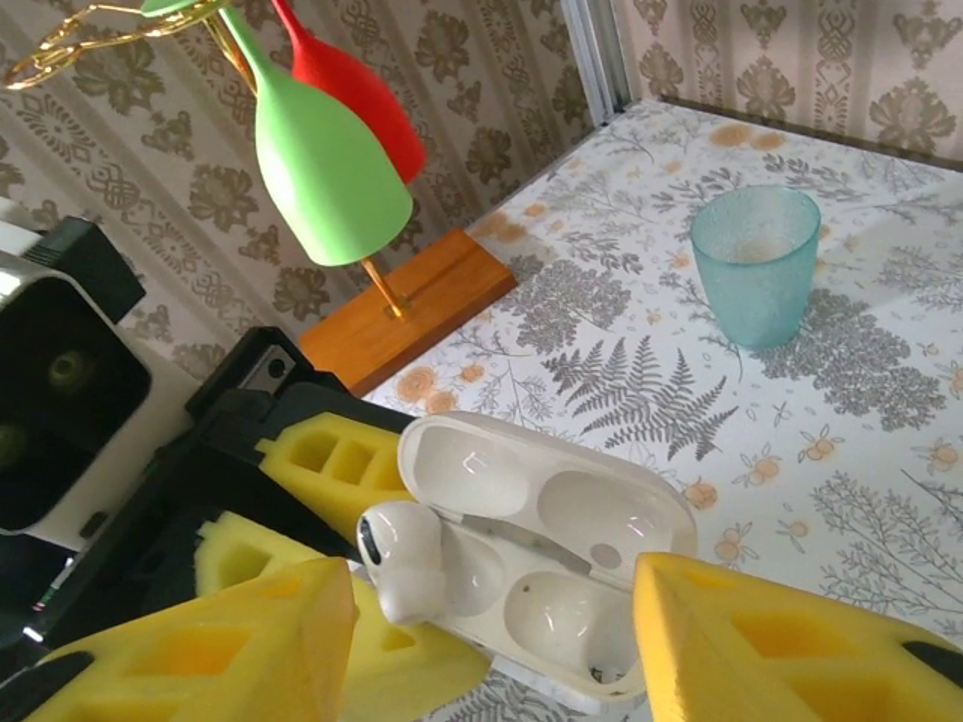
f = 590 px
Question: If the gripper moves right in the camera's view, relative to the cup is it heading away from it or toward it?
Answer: toward it

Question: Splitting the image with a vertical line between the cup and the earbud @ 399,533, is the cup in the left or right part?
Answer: right

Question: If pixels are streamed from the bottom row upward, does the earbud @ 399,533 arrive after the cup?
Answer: no

